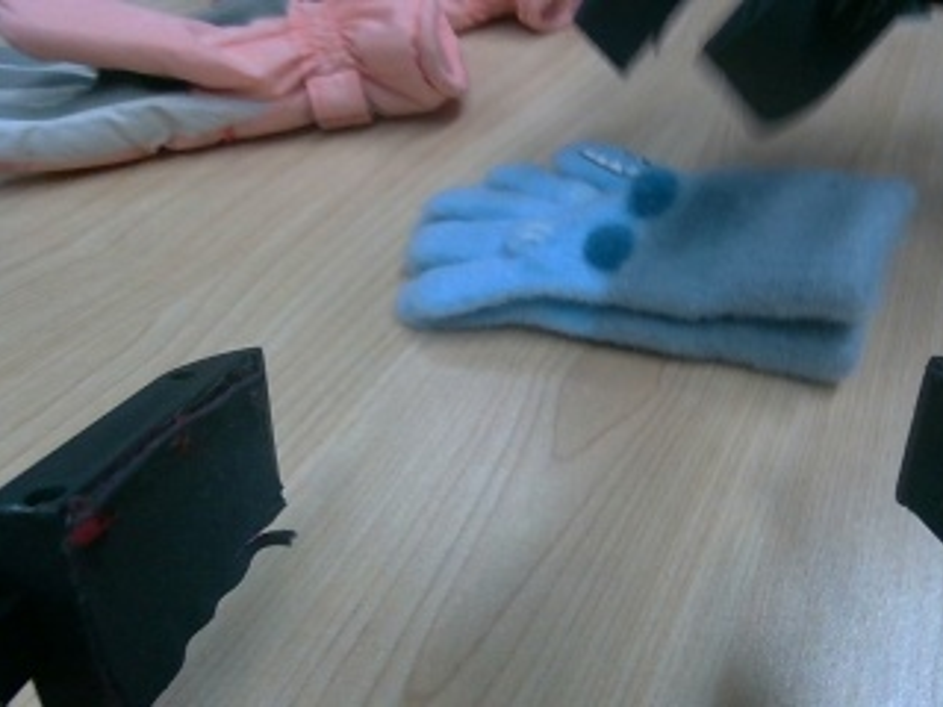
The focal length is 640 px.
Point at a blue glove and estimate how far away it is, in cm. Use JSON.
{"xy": [720, 266], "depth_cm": 15.9}
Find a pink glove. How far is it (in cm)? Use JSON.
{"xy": [363, 51], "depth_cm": 25.0}
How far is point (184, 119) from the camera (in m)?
0.249
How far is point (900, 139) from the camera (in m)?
0.252
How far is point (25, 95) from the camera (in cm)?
24.7
